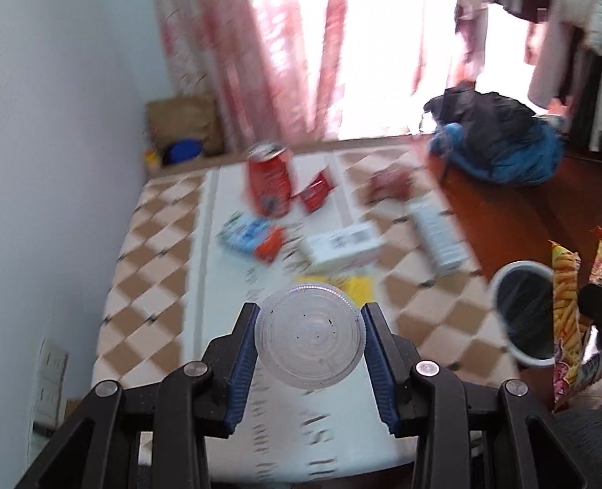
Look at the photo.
At which pixel can you see the trash bin, and how far away, in mm?
=> (523, 312), 626 mm
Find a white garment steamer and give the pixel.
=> I'd need a view that shows the white garment steamer, and this one doesn't.
please estimate depth for the spot at (392, 80)
=> 1051 mm
depth of the spot at (100, 299)
=> 748 mm
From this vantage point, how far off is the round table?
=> I can't find the round table in this picture.
Between the table at pixel (157, 252) and the spot at (116, 174), what's closest to the camera?
=> the table at pixel (157, 252)
Let me know the depth of the red can.
=> 432 mm
